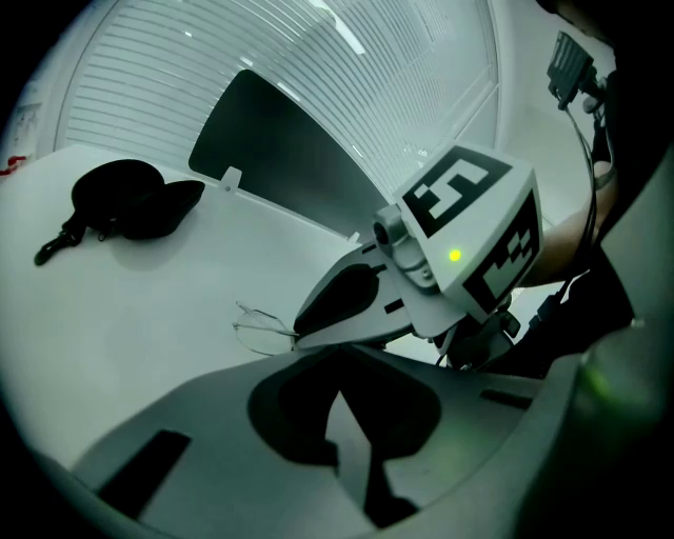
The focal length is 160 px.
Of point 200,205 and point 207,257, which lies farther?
point 200,205

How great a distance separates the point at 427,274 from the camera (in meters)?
0.096

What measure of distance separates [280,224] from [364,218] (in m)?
0.404

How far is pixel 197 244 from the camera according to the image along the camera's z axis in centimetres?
14.9

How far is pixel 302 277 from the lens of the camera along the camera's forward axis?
0.248m

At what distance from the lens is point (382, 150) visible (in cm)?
48.5

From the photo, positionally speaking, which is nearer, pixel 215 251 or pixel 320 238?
pixel 215 251

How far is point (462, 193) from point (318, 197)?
0.450m

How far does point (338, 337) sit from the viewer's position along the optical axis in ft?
0.378

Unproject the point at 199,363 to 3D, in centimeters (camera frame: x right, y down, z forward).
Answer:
(-9.4, 6.4, 7.9)

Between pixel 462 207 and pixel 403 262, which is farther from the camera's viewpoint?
pixel 403 262

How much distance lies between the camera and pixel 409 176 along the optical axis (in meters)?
0.649

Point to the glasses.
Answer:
[264,330]

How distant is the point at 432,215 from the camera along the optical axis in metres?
0.085

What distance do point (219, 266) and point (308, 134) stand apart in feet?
1.188

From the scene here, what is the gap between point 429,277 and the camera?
0.095 m

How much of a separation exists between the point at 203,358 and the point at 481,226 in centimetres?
18.1

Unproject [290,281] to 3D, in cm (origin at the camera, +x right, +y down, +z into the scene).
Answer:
(-6.6, 1.7, 21.9)

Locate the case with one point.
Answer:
(127,205)
